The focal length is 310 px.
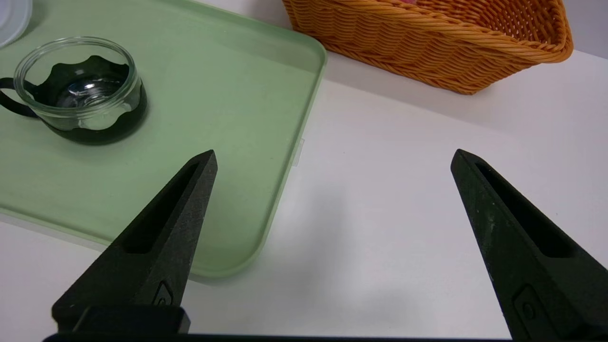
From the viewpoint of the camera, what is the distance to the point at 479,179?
3.78 inches

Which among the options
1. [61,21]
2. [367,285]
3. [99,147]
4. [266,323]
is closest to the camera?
[266,323]

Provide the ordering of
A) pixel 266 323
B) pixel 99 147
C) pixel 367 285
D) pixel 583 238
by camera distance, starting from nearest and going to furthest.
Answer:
pixel 266 323 → pixel 367 285 → pixel 99 147 → pixel 583 238

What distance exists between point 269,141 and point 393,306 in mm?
166

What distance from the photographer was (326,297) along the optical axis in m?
0.218

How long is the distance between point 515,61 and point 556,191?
0.132m

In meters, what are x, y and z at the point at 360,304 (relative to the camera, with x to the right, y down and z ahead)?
(0.038, 0.093, 0.219)

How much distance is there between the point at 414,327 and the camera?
0.216 metres

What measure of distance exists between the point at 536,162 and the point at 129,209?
378 millimetres

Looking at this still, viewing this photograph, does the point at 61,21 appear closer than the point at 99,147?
No

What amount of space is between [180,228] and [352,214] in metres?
0.185

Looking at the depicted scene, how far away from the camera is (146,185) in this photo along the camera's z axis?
23.9 cm

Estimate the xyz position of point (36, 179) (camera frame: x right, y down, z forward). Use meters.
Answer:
(-0.202, 0.005, 0.229)

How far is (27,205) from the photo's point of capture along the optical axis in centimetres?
21.8

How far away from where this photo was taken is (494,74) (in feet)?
0.996

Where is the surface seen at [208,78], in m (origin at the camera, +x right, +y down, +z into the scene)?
(-0.096, -0.094, 0.303)

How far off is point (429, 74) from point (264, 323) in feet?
0.963

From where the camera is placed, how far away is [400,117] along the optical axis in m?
0.316

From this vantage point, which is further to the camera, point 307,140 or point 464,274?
point 307,140

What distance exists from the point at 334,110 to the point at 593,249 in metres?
0.263

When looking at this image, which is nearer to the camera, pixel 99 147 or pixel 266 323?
pixel 266 323

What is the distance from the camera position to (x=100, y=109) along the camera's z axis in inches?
8.24

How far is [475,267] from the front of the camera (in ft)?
0.805
